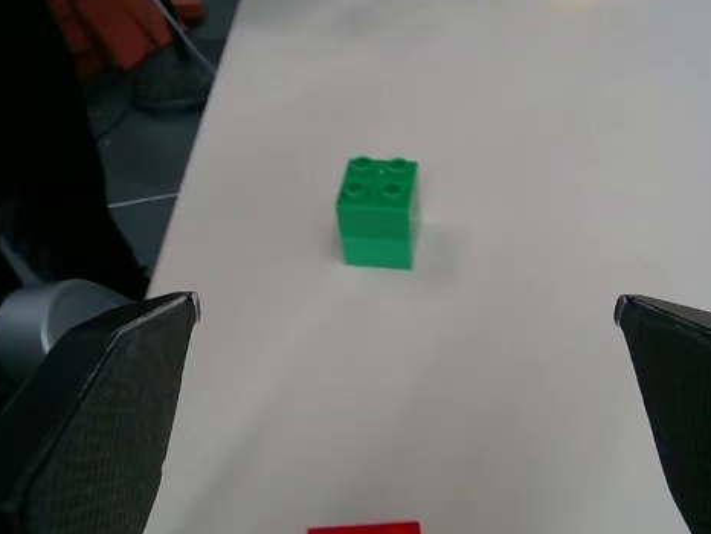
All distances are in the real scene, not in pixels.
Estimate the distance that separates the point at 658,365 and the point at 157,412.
0.073 m
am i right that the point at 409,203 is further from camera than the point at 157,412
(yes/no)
yes
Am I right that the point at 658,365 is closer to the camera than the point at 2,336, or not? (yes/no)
yes
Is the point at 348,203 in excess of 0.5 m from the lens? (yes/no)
no
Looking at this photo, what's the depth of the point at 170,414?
0.092 m
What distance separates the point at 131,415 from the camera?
0.076 m
